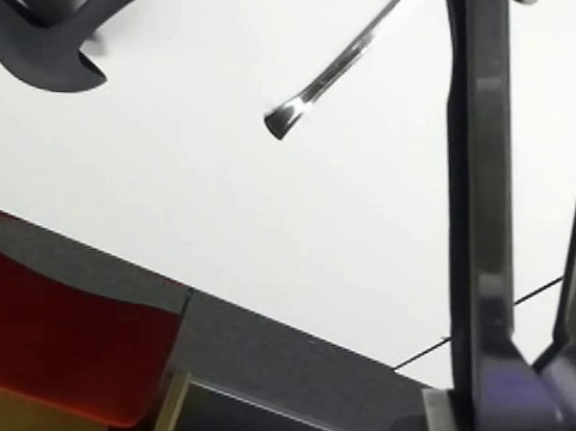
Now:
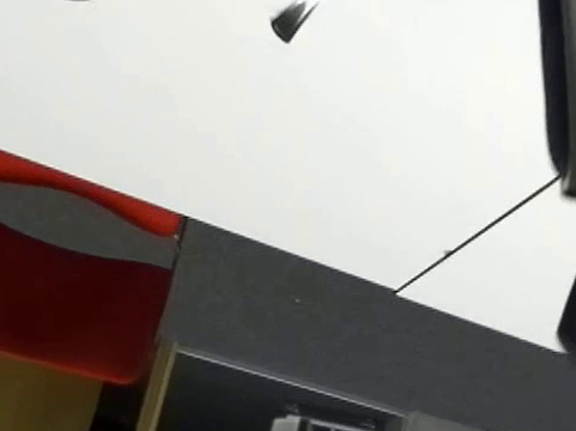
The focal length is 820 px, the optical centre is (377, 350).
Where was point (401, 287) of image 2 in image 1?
[398, 366]
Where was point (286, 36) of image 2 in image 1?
[279, 133]
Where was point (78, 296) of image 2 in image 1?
[85, 337]
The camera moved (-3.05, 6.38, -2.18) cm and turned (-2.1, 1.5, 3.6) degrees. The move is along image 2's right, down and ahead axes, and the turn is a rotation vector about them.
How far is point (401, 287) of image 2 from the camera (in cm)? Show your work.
Same point in image 1: (398, 366)
Lens distortion: small
Corrected for the turn = (398, 366) rotated by (2.1, -1.5, -3.6) degrees = (377, 335)
Shift in y = 335 − 287 = 48 px
Pixels from centre = 335 − 350 = -15 px
Depth = (focal length × move down − pixels from centre × move ahead) / shift = (820 × 6.38 − (-15) × (-2.18)) / 48 = (5231.6 − 32.7) / 48 = 5198.9 / 48 = 108.3 cm
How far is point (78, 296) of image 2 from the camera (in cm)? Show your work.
Same point in image 1: (85, 337)
Lens distortion: small
Corrected for the turn = (85, 337) rotated by (2.1, -1.5, -3.6) degrees = (59, 326)
Shift in y = 326 − 296 = 30 px
Pixels from centre = 326 − 350 = -24 px
Depth = (focal length × move down − pixels from centre × move ahead) / shift = (820 × 6.38 − (-24) × (-2.18)) / 30 = (5231.6 − 52.32) / 30 = 5179.28 / 30 = 172.6 cm
